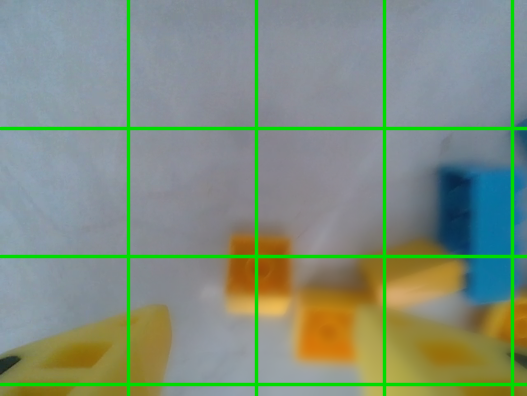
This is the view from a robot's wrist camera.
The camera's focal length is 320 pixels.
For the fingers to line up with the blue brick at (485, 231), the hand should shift 4.0 inches right.
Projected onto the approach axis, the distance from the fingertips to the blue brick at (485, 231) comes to 2.2 inches.
